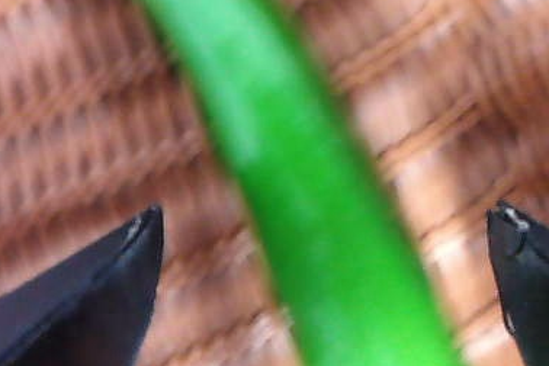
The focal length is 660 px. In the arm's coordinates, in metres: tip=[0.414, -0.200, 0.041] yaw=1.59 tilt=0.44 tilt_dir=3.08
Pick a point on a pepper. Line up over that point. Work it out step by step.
Pepper: at (275, 135)
Where the gripper would land: (328, 227)
Gap right in the picture ≈ -0.010 m
Gap up in the picture ≈ 0.018 m
Picture right, in the arm's axes = (cos(yaw), sin(yaw)) = (cos(1.59), sin(1.59)) = (-0.019, 1.000)
Picture up, in the arm's axes = (-sin(yaw), cos(yaw)) = (-1.000, -0.019)
Move = gap right × picture right + gap up × picture up = -0.010 × (-0.019, 1.000) + 0.018 × (-1.000, -0.019) = (-0.018, -0.010) m
Goal = tip + move = (0.414, -0.200) + (-0.018, -0.010) = (0.396, -0.210) m
Distance to move = √((-0.018)² + (-0.010)²) = 0.021 m
Lined up to begin with (within 0.02 m)? 0.021 ≥ 0.02, so no
